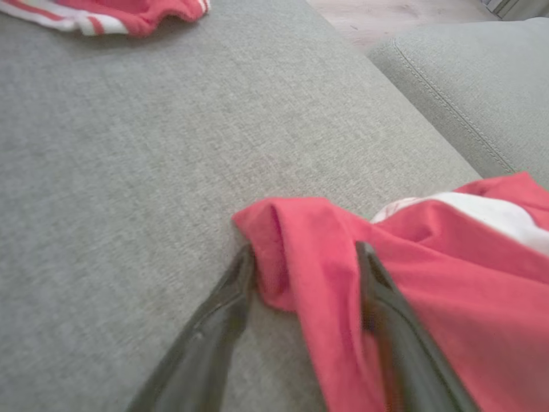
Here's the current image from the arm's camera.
1. Give the depth of the point at (333, 100) relative to the camera.
0.174 meters.
2. What is the depth value of the point at (50, 149)?
0.103 meters.
3. is the point at (146, 275) nearer to camera compared to the point at (434, 136)
Yes.
4. camera to the point at (170, 384) distance pls
0.060 meters.
